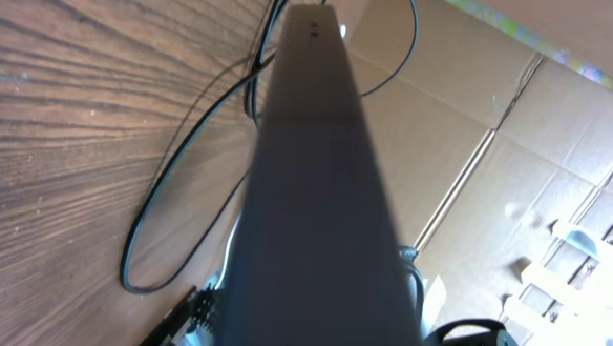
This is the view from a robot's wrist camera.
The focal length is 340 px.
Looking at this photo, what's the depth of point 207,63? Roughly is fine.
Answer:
approx. 0.22 m
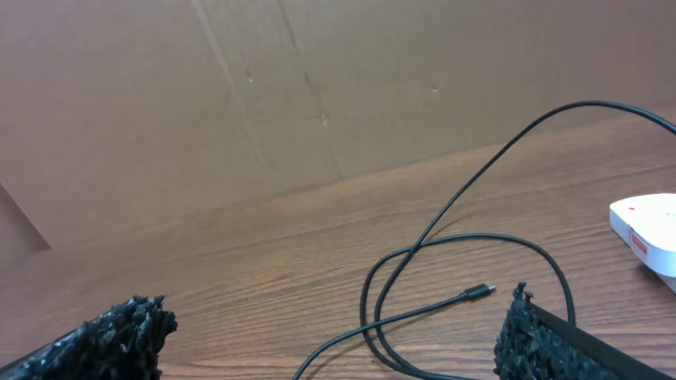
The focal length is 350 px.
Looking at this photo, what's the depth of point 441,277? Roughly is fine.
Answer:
approx. 0.36 m
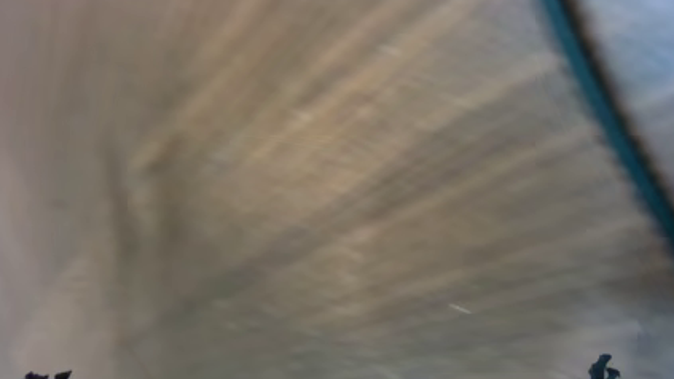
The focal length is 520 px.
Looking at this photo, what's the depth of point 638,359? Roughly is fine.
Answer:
approx. 0.11 m
